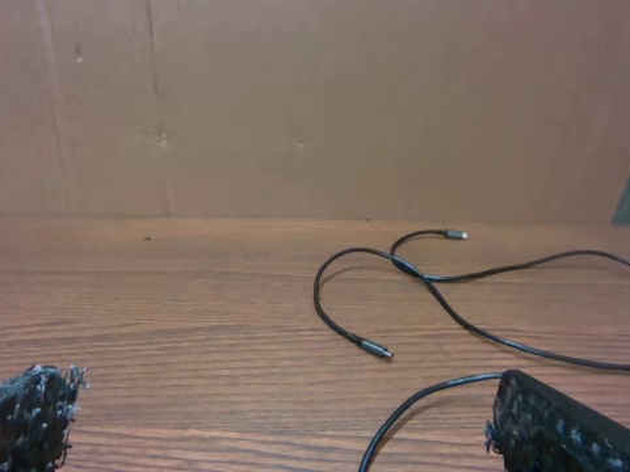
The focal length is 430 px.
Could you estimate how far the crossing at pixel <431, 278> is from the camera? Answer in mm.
~491 millimeters.
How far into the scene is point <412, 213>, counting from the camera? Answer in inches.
~25.2 inches.
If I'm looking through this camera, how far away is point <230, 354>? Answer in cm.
~36.6 centimeters.
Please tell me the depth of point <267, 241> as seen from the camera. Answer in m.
~0.560 meters.
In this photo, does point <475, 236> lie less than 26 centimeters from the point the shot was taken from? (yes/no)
No.
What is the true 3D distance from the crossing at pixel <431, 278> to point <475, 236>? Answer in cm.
~15.0 centimeters.
